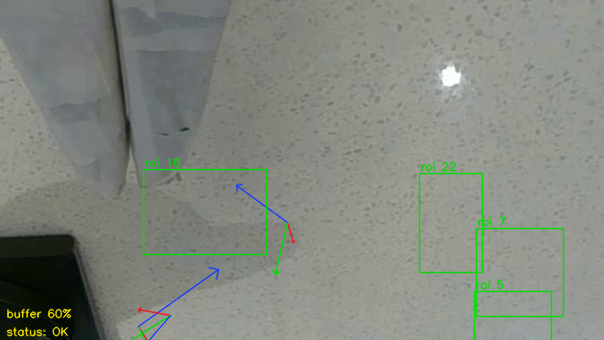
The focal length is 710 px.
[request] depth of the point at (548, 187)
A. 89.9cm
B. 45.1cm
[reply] B. 45.1cm
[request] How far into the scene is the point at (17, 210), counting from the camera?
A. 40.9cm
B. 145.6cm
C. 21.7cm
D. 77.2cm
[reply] A. 40.9cm
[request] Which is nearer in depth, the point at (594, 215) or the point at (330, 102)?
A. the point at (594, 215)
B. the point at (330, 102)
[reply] B. the point at (330, 102)
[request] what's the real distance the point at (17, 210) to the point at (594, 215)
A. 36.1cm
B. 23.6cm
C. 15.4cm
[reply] A. 36.1cm
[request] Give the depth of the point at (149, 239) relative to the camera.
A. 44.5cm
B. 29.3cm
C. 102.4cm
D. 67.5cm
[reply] A. 44.5cm
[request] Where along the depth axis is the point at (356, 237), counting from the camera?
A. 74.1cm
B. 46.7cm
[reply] B. 46.7cm
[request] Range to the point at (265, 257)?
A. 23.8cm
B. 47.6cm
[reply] B. 47.6cm
